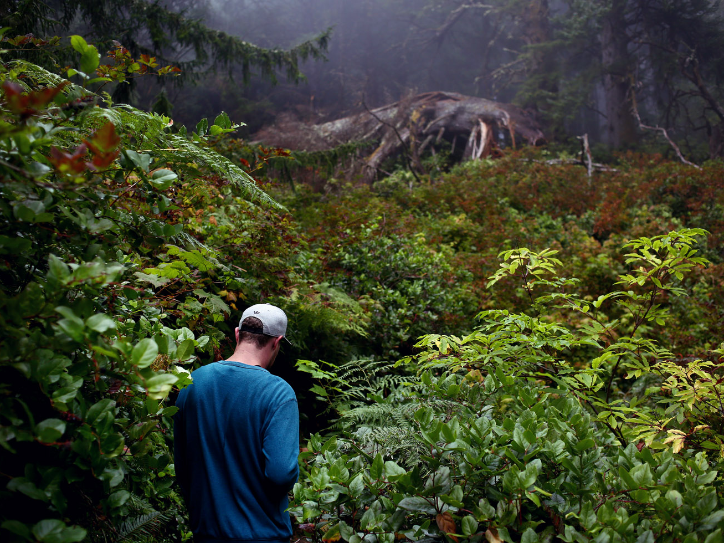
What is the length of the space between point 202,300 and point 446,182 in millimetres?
9032

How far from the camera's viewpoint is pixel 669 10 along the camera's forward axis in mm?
15773

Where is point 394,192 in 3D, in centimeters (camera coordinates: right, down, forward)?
(89, -213, 1118)

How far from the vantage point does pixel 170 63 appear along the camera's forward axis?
23.4ft

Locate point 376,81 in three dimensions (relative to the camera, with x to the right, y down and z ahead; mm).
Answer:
(884, -11354, 24796)

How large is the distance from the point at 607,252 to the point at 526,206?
13.5 ft

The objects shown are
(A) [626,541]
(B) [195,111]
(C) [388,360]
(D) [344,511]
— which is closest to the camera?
(A) [626,541]

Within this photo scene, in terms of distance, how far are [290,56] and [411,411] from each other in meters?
8.25

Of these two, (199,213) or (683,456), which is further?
(199,213)

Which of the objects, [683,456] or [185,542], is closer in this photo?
[683,456]

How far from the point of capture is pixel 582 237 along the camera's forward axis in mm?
7822

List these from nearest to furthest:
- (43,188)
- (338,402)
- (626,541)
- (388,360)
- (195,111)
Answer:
(43,188) → (626,541) → (338,402) → (388,360) → (195,111)

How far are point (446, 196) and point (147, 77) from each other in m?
13.9

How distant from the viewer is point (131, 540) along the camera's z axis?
5.20 feet

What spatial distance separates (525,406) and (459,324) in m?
3.02

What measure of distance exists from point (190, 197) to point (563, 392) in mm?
3457

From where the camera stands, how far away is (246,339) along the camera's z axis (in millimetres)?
2040

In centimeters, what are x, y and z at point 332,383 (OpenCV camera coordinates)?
(-28, 110, 409)

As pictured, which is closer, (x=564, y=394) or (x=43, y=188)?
(x=43, y=188)

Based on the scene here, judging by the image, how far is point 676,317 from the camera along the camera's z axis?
527 centimetres

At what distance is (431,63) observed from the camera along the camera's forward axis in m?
25.1

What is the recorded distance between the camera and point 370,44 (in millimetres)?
25703

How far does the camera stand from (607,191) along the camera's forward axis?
1005cm
